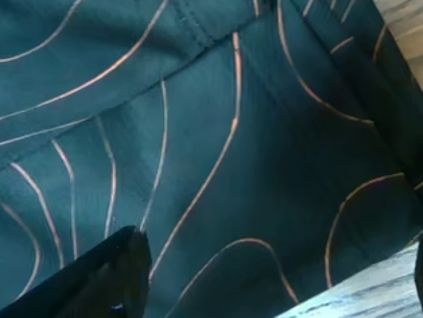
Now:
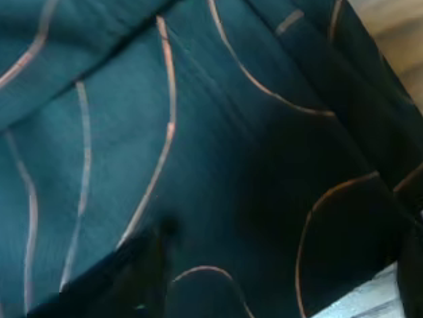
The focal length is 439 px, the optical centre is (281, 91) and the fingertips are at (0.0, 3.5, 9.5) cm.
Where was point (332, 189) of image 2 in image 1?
[364, 183]
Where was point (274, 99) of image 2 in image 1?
[323, 106]
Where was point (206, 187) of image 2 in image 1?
[259, 174]
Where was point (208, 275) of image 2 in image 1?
[253, 246]
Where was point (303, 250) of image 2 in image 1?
[335, 232]
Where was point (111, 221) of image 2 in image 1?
[179, 197]
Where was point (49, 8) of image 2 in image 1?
[152, 21]
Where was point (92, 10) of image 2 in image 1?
[186, 24]
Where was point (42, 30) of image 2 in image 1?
[142, 37]
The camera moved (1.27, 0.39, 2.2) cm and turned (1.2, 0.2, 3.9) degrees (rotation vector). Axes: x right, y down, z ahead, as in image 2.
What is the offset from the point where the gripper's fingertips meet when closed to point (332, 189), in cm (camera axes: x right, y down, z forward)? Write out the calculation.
In image 1: (364, 183)
Lens distortion: small
Corrected for the turn = (364, 183) rotated by (-1.2, -0.2, -3.9) degrees = (369, 187)
Shift in x = 369 − 332 = 37 px
Pixels from centre = 369 − 281 = 88 px
Depth = (focal length × move right − pixels from centre × move ahead) / shift = (439 × 1.27 − 88 × 2.2) / 37 = (557.53 − 193.6) / 37 = 363.93 / 37 = 9.8 cm
Right of the camera = (x − centre x) × depth / focal length = (332 − 281) × 9.8 / 439 = 1.1 cm
Down from the camera = (y − centre y) × depth / focal length = (189 − 91) × 9.8 / 439 = 2.2 cm
From the fingertips = (right, down, depth) − fingertips = (1.1, 2.2, 9.8) − (0.0, 3.5, 9.5) = (1.1, -1.3, 0.3) cm
Between the fingers? maybe
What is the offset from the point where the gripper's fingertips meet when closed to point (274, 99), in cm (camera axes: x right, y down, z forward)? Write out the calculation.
In image 1: (323, 106)
Lens distortion: small
Corrected for the turn = (323, 106) rotated by (-1.2, -0.2, -3.9) degrees = (323, 112)
Shift in x = 323 − 274 = 49 px
Pixels from centre = 323 − 281 = 42 px
Depth = (focal length × move right − pixels from centre × move ahead) / shift = (439 × 1.27 − 42 × 2.2) / 49 = (557.53 − 92.4) / 49 = 465.13 / 49 = 9.5 cm
Right of the camera = (x − centre x) × depth / focal length = (274 − 281) × 9.5 / 439 = -0.2 cm
Down from the camera = (y − centre y) × depth / focal length = (99 − 91) × 9.5 / 439 = 0.2 cm
From the fingertips = (right, down, depth) − fingertips = (-0.2, 0.2, 9.5) − (0.0, 3.5, 9.5) = (-0.2, -3.3, 0.0) cm
Between the fingers? no
